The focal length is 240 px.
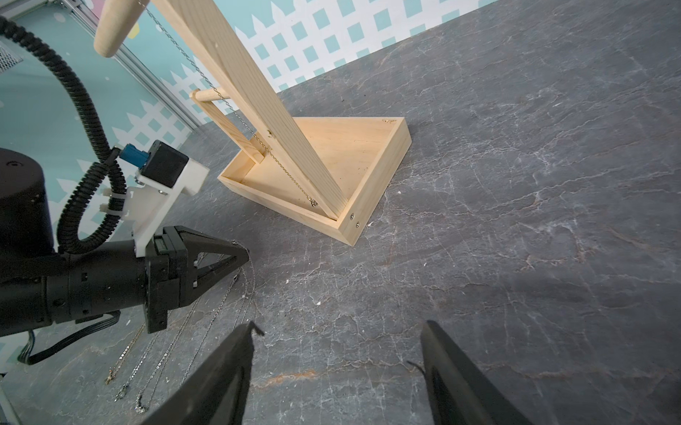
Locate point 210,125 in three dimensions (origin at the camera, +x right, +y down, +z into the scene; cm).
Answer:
(-41.6, -26.1, 76.2)

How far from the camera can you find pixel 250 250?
13.45 inches

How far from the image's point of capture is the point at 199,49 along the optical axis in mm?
136

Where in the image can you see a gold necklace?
(219, 95)

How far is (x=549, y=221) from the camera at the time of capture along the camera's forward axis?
19.7 cm

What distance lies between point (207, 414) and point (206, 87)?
870 mm

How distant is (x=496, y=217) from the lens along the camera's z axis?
0.711 feet

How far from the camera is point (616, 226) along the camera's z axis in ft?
0.58

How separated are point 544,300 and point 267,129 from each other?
222 mm

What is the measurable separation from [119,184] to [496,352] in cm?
31.3

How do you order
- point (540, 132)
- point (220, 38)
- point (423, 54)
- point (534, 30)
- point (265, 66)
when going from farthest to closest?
1. point (265, 66)
2. point (423, 54)
3. point (534, 30)
4. point (540, 132)
5. point (220, 38)

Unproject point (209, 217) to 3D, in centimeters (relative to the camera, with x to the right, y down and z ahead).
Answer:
(-24.3, 0.9, 44.6)

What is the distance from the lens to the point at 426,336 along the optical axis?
9.2 centimetres

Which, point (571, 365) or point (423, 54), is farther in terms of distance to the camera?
point (423, 54)

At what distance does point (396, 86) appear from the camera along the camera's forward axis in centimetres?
39.7

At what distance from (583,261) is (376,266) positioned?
153 millimetres

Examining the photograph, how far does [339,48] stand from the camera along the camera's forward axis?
547 mm

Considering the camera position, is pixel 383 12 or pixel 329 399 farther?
pixel 383 12
